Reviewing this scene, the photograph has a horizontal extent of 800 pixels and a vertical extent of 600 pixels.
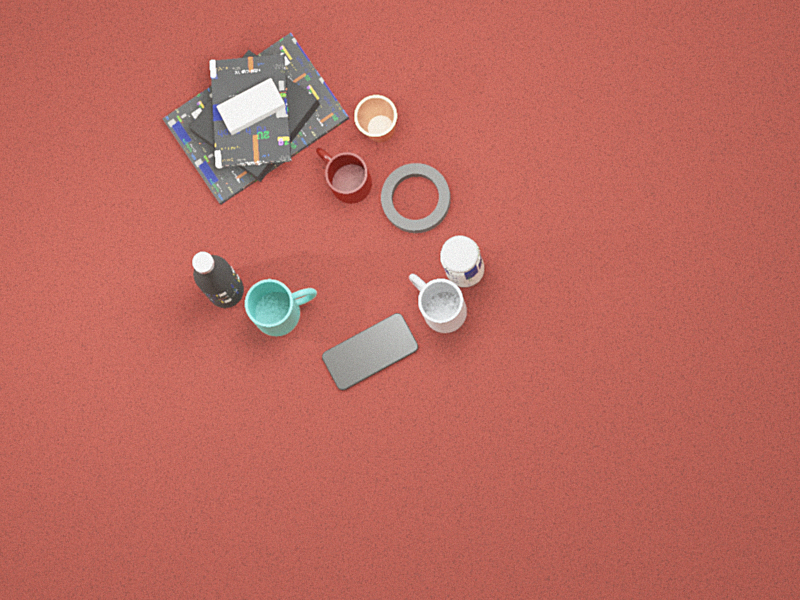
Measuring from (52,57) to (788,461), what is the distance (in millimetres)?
1359

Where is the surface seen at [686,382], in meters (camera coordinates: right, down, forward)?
(0.449, 0.129, 4.574)

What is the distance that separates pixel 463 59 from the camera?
4.702 m

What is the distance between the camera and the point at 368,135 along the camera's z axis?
4.617 metres

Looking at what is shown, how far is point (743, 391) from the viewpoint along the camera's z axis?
14.970ft

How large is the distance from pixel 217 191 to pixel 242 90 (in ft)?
0.551

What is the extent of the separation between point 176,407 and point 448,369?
438 mm

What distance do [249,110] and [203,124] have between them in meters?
0.088

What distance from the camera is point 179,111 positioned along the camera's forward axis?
4.715 m

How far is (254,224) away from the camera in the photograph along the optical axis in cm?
468.5

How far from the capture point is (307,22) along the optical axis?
473.8 cm

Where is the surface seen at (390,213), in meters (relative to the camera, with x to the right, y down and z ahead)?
(-0.015, -0.138, 4.643)

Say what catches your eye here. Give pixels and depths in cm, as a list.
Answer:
- book (260, 134): 464.2 cm
- cup (376, 118): 469.4 cm

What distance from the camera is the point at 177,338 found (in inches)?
183.57

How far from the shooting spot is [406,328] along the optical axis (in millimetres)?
4623
